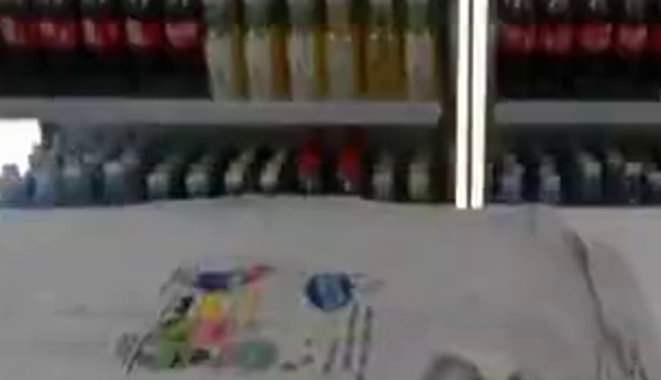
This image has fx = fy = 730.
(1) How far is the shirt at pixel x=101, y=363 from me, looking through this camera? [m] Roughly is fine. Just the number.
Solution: 0.44
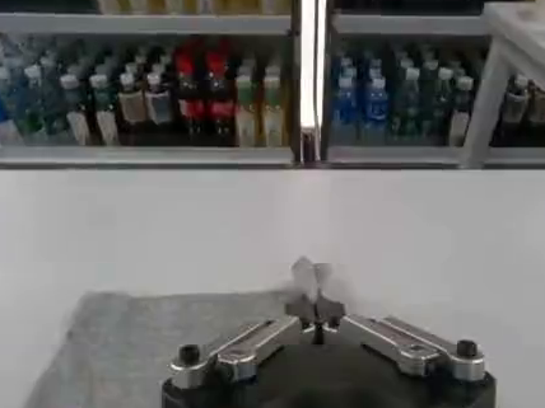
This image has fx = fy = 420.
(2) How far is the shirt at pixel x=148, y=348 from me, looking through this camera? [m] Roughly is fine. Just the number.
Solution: 0.21
